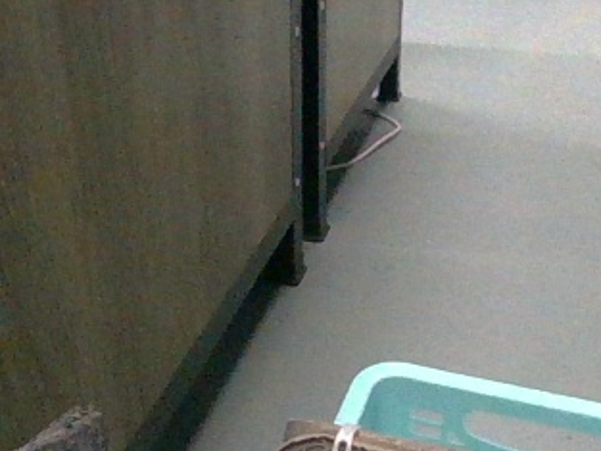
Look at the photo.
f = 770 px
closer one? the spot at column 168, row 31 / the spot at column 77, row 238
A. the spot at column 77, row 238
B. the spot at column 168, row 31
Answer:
A. the spot at column 77, row 238
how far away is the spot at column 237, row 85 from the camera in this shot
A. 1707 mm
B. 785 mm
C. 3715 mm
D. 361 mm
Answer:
B. 785 mm
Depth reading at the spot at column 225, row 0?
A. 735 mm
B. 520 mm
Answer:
A. 735 mm
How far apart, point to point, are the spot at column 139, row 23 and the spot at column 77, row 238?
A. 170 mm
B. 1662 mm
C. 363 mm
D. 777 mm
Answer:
A. 170 mm
